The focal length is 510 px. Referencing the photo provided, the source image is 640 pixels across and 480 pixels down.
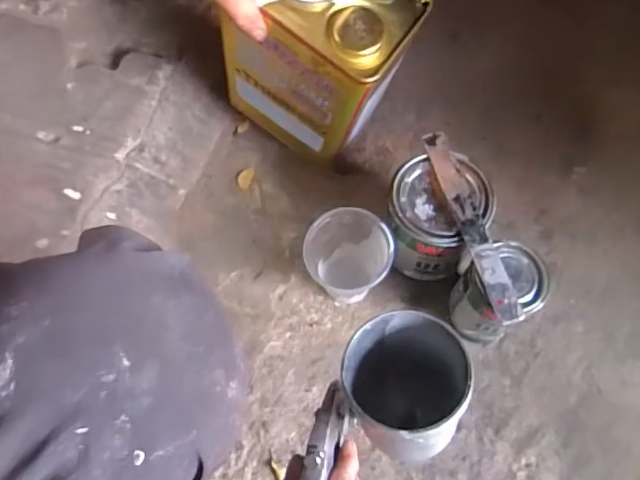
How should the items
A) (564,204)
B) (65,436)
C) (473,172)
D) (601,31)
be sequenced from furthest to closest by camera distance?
(601,31), (564,204), (473,172), (65,436)

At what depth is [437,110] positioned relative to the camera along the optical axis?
69.2 cm

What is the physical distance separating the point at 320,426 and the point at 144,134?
44.8cm

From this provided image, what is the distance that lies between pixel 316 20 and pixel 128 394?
0.346 metres

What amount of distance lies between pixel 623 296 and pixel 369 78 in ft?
1.328

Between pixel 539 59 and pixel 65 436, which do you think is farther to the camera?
pixel 539 59

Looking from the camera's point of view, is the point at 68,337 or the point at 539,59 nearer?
the point at 68,337

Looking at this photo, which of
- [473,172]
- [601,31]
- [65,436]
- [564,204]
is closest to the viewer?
[65,436]

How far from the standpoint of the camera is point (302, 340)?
1.949ft

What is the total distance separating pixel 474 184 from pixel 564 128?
0.798 feet

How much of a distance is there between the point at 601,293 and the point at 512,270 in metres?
0.188

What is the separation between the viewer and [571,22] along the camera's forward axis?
737 mm

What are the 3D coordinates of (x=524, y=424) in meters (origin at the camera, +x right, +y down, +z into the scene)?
(0.217, 0.196, 0.543)

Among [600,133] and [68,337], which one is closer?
[68,337]

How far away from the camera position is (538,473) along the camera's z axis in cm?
52.6

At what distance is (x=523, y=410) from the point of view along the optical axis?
54.8 cm

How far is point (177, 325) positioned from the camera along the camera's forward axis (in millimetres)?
211

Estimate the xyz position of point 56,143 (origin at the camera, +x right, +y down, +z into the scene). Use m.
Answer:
(-0.332, -0.121, 0.643)

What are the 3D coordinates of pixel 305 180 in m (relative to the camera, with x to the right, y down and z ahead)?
(-0.019, -0.078, 0.670)

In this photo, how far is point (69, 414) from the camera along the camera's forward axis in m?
0.176

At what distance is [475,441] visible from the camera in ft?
1.773

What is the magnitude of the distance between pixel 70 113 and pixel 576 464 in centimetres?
71.5

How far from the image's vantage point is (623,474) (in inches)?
20.43
